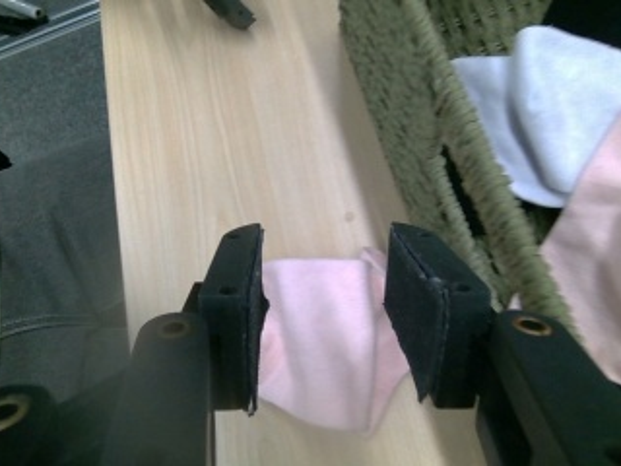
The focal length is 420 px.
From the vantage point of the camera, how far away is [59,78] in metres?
1.165

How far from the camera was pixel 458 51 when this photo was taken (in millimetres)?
277

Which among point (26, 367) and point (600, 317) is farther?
point (26, 367)

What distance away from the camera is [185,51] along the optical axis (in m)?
0.313

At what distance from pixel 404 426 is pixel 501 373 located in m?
0.175

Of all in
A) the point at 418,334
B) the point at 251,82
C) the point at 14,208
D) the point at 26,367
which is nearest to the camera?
the point at 418,334

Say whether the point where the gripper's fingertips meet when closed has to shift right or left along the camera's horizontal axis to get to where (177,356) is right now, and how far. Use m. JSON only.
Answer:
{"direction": "left", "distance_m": 0.023}

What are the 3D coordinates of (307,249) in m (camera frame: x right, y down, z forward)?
(-0.002, 0.010, 0.256)

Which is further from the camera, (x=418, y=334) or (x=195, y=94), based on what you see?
(x=195, y=94)

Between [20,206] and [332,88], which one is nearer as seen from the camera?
[332,88]

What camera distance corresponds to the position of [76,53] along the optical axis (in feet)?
3.876

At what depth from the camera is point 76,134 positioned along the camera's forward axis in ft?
3.615

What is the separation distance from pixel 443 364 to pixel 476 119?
9.1 cm

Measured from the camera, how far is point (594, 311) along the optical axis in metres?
0.211

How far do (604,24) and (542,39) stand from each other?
7.0 cm

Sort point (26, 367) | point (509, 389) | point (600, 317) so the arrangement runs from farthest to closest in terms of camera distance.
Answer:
point (26, 367) → point (600, 317) → point (509, 389)

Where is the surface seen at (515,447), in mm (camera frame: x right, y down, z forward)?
(30, 32, 64)

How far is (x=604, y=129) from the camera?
21.6 cm

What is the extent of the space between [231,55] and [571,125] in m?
0.222

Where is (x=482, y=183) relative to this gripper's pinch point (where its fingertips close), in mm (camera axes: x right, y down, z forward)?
(51, -22, 23)

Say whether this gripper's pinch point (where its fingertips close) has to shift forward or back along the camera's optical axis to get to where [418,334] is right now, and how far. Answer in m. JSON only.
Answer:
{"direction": "back", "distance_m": 0.027}

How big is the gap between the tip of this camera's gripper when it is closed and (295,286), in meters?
0.115

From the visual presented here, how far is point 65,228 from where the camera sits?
365 millimetres

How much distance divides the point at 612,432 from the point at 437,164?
0.144 metres

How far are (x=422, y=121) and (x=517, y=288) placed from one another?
0.081 m

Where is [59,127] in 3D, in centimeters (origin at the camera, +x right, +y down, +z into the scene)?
(-69.0, -29.1, 111.7)

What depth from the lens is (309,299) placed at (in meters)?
0.223
